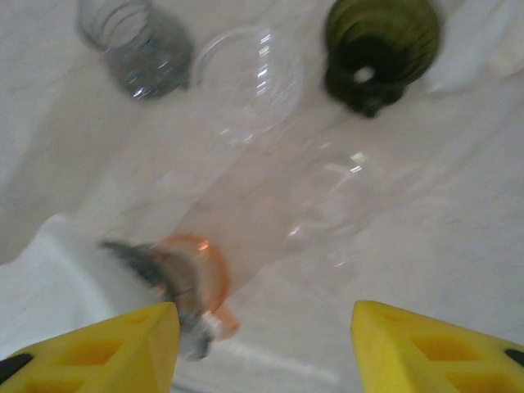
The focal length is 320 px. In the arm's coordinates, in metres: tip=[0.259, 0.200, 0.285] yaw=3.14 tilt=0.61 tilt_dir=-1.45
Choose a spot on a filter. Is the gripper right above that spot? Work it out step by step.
Filter: pixel (49, 279)
Spot straight below the gripper: (283, 263)
Gap right in the picture ≈ -0.134 m
Gap up in the picture ≈ 0.002 m
Picture right, in the arm's axes = (cos(yaw), sin(yaw)) = (cos(3.14), sin(3.14)) = (-1.000, 0.002)
Picture up, in the arm's axes = (-sin(yaw), cos(yaw)) = (-0.002, -1.000)
Move = gap right * picture right + gap up * picture up = -0.134 * (-1.000, 0.002) + 0.002 * (-0.002, -1.000) = (0.134, -0.002) m
New position = tip + move = (0.259, 0.200) + (0.134, -0.002) = (0.393, 0.198) m
Distance to move = sqrt(0.134^2 + (-0.002)^2) = 0.134 m
Lined up (within 0.02 m)? 0.134 >= 0.02, so no
